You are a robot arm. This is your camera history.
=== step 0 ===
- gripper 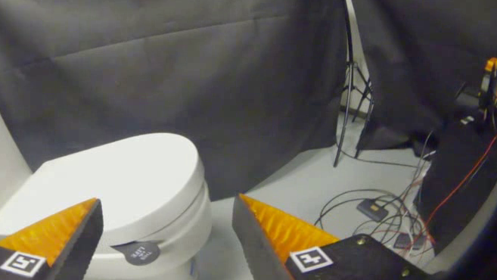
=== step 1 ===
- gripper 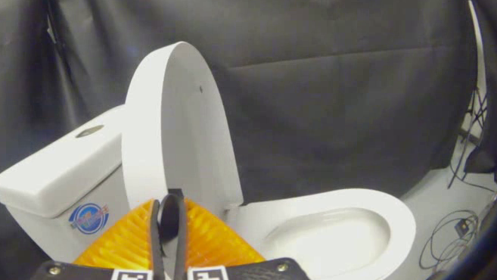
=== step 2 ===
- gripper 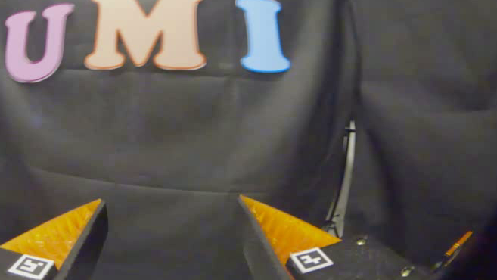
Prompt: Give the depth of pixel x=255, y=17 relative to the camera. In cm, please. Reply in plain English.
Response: That's 72.5 cm.

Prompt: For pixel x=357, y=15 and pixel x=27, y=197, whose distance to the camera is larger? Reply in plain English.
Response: Pixel x=357, y=15 is farther.

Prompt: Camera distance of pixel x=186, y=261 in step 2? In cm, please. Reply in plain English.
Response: Close to 70.2 cm.

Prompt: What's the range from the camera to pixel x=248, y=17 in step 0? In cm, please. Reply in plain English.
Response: I'd say 68.8 cm.

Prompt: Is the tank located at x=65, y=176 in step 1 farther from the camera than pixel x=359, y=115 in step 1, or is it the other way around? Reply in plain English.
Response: Pixel x=359, y=115 in step 1 is farther.

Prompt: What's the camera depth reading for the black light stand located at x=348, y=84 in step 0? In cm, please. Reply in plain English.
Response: The depth is 99.6 cm.

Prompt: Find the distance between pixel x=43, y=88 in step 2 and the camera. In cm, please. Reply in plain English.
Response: I'd estimate 56.2 cm.

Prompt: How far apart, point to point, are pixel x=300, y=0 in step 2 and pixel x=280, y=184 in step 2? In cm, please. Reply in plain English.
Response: approx 73.4 cm

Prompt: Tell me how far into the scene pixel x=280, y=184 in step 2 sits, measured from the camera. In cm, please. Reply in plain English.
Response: The camera is 75.9 cm from pixel x=280, y=184 in step 2.

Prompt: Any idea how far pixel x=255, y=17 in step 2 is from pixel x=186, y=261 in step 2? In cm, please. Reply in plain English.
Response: About 93.3 cm, straight-line.

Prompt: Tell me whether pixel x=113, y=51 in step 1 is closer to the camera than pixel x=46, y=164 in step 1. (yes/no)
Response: No

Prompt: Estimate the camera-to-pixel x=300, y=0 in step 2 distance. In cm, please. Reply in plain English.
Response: About 77.8 cm from the camera.

